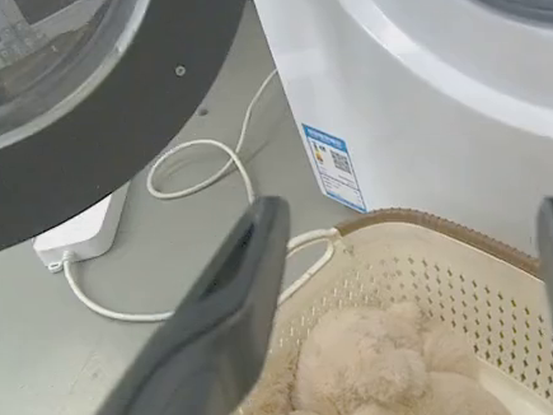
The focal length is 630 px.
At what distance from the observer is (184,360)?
8.2 cm

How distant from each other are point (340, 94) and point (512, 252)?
0.23 m

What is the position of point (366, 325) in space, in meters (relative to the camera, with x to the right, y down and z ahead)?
(0.069, 0.090, 0.479)

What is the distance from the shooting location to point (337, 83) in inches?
22.94

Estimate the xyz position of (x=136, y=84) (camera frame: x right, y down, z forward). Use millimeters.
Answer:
(-102, -92, 486)

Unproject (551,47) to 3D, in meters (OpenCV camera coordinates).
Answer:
(0.184, -0.109, 0.393)

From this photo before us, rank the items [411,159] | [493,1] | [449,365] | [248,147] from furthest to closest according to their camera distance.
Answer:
[248,147]
[411,159]
[449,365]
[493,1]

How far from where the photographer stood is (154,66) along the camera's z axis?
1.597 ft

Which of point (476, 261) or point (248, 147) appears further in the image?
point (248, 147)

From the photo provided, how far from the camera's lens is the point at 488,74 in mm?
450

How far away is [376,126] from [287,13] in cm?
13.2

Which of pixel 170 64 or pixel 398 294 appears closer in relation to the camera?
pixel 170 64

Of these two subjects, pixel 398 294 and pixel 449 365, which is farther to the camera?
pixel 398 294

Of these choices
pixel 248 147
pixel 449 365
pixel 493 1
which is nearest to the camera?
pixel 493 1

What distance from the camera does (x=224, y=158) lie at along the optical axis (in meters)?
0.95

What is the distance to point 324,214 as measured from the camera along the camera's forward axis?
0.78 metres

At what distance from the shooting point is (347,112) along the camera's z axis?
600 millimetres

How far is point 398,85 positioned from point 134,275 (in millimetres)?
448

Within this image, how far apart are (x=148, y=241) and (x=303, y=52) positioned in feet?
1.24

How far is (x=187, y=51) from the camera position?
493 mm

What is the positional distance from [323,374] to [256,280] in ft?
1.34

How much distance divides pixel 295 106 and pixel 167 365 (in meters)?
0.61

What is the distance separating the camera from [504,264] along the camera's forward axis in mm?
465
